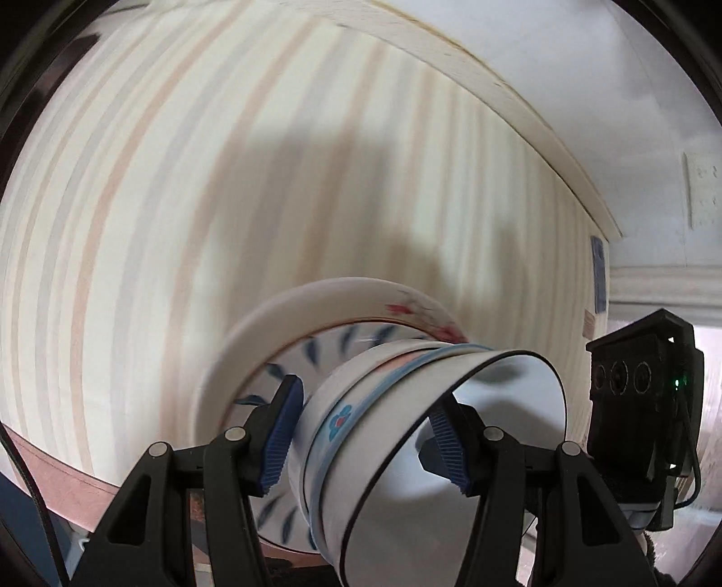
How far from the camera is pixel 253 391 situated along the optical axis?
0.417 feet

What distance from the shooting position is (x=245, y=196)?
15.6cm

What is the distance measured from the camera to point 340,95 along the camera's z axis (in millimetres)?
179

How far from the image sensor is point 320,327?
14.1 centimetres

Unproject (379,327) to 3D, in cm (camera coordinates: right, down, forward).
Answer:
(1.0, 1.2, 15.5)

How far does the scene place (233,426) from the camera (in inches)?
4.78

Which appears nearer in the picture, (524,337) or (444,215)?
(444,215)

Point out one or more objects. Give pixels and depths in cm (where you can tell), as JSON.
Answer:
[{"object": "topmost white bowl", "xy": [410, 512]}, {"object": "striped tablecloth", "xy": [225, 181], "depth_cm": 15.0}, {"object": "nested bowls", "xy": [383, 433], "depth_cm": 7.0}]

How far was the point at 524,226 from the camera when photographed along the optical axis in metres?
0.277

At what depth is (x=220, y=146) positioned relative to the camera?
0.478ft

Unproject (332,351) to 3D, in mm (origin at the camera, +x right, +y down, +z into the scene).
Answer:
(-16, 24, 147)

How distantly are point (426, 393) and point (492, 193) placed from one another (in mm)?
257

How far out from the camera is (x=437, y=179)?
0.219 metres

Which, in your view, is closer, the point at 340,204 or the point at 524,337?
the point at 340,204

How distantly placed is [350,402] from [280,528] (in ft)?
0.447

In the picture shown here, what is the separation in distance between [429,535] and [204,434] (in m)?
0.125

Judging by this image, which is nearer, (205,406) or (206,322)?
(205,406)
